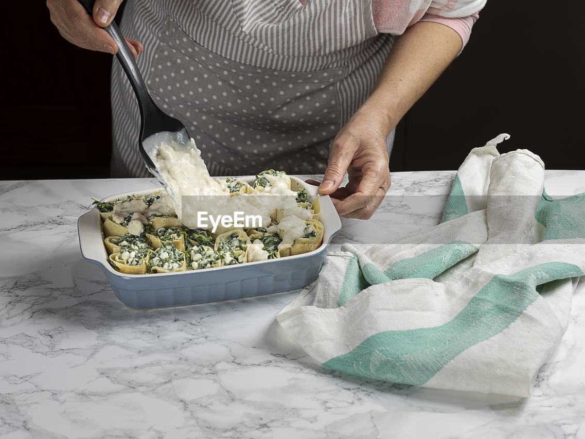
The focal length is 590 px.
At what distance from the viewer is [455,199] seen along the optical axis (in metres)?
1.08

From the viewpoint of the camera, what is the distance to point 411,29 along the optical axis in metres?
1.28

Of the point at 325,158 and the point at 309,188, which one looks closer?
the point at 309,188

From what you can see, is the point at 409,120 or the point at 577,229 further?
the point at 409,120

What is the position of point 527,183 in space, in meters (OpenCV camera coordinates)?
(0.41, -0.06, 1.04)

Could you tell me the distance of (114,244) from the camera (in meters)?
0.83

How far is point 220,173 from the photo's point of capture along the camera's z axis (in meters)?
1.42

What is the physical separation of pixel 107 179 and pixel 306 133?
0.46 m

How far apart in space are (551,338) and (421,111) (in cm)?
202

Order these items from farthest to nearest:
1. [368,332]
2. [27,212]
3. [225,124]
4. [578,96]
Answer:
[578,96]
[225,124]
[27,212]
[368,332]

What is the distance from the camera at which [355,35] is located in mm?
1224

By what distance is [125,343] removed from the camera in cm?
75

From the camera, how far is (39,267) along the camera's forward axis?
0.93 metres

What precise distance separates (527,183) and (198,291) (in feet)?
2.00

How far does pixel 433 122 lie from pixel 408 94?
1432mm

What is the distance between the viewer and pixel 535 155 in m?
1.10

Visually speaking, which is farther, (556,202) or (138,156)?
(138,156)

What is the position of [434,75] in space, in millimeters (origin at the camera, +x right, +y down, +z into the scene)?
(306, -310, 1281)

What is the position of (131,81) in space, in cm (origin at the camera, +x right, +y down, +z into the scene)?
(-24, -21, 89)

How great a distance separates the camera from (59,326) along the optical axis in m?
0.78

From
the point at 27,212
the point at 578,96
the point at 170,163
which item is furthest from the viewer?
the point at 578,96

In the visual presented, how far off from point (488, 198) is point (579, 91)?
5.83 ft

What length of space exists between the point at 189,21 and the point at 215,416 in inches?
35.5
